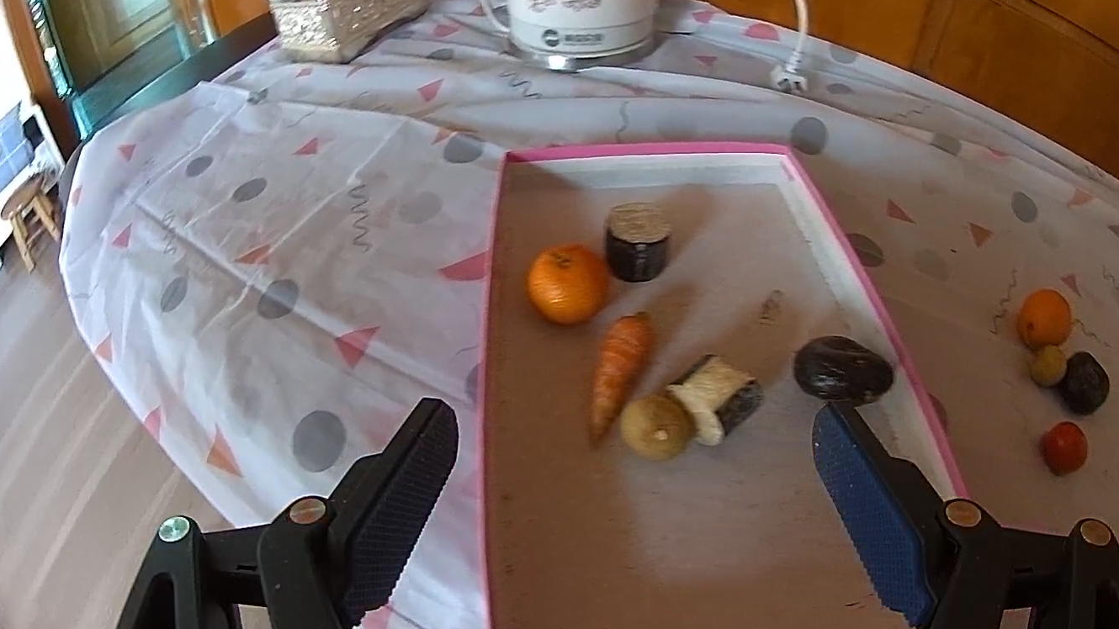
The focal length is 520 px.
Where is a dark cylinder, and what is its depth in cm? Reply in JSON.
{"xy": [639, 242], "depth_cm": 26.2}
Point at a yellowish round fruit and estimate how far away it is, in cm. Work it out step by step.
Position in the image: (657, 427)
Edges: (634, 401), (678, 454)
Size in the image = sqrt((678 - 634)**2 + (454 - 401)**2) = 69 px
Real size ~ 2.8 cm
Depth = focal length * real size / size in the image = 520 * 2.8 / 69 = 21.1 cm
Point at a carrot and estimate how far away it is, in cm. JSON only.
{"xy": [617, 372], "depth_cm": 22.3}
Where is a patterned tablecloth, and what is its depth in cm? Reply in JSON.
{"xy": [260, 221], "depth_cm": 30.2}
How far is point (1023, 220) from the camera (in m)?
0.367
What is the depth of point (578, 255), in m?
0.244
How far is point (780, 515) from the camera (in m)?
0.193
